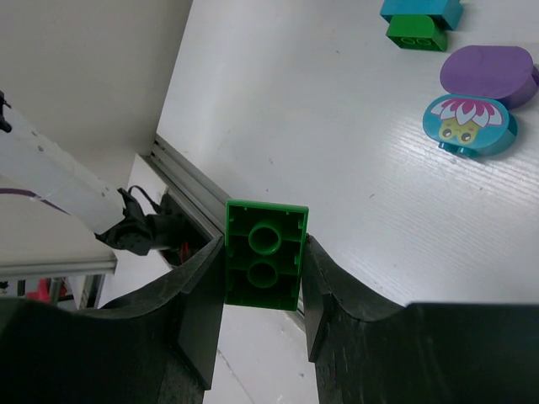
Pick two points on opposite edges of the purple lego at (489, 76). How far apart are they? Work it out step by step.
Physical size ≈ 3.7 cm
Edges: (484, 97), (498, 46)
Size in the image = sqrt((498 - 484)^2 + (97 - 46)^2) = 53 px
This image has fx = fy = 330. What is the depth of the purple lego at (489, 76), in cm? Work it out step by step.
Depth = focal length * physical size / size in the image = 330 * 3.7 / 53 = 23.0 cm
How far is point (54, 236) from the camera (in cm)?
75.8
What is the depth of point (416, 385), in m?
0.033
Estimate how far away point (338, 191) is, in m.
0.373
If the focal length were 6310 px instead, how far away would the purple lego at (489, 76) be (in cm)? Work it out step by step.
Depth = focal length * physical size / size in the image = 6310 * 3.7 / 53 = 440.5 cm
